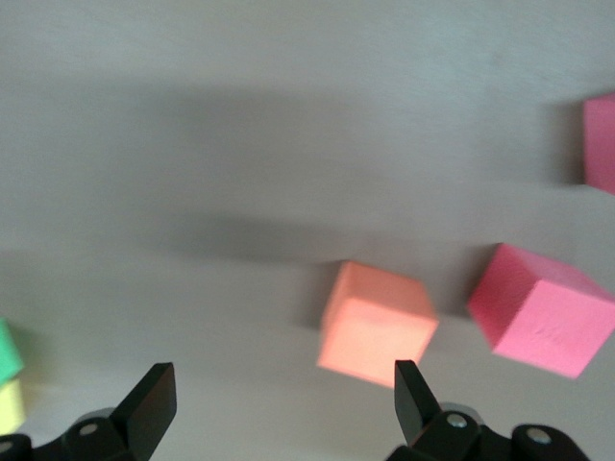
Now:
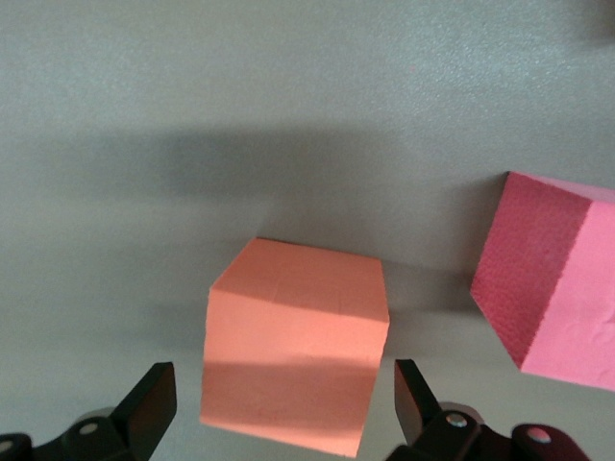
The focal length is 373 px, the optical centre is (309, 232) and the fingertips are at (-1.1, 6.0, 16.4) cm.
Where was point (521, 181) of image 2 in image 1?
[507, 250]
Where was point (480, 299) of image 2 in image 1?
[475, 311]
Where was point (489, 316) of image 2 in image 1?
[479, 321]
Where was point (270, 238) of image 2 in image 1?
[359, 262]
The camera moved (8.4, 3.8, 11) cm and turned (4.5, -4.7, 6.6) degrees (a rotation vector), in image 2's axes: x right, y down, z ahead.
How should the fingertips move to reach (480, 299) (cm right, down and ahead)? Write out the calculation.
In image 1: (475, 311)
Lens distortion: small
With the camera's turn undone = (475, 311) rotated by (-4.5, 4.7, -6.6) degrees = (527, 323)
Parallax in x = 527 - 480 = 47 px
Pixels from centre = 527 - 309 = 218 px
Depth = (focal length * move right - pixels from centre * move ahead) / parallax = (373 * 8.4 - 218 * 11) / 47 = (3133.2 - 2398) / 47 = 735.2 / 47 = 15.6 cm
Right of the camera = (x - centre x) * depth / focal length = (480 - 309) * 15.6 / 373 = 7.2 cm
Down from the camera = (y - centre y) * depth / focal length = (299 - 232) * 15.6 / 373 = 2.8 cm
Offset = (right, down, depth) - fingertips = (7.2, 2.8, 15.6) - (-1.1, 6.0, 16.4) = (8.3, -3.2, -0.8) cm
Between the fingers? no
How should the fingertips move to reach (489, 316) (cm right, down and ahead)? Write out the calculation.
In image 1: (479, 321)
Lens distortion: small
With the camera's turn undone = (479, 321) rotated by (-4.5, 4.7, -6.6) degrees = (533, 334)
Parallax in x = 533 - 489 = 44 px
Pixels from centre = 533 - 309 = 224 px
Depth = (focal length * move right - pixels from centre * move ahead) / parallax = (373 * 8.4 - 224 * 11) / 44 = (3133.2 - 2464) / 44 = 669.2 / 44 = 15.2 cm
Right of the camera = (x - centre x) * depth / focal length = (489 - 309) * 15.2 / 373 = 7.3 cm
Down from the camera = (y - centre y) * depth / focal length = (316 - 232) * 15.2 / 373 = 3.4 cm
Offset = (right, down, depth) - fingertips = (7.3, 3.4, 15.2) - (-1.1, 6.0, 16.4) = (8.4, -2.6, -1.2) cm
Between the fingers? no
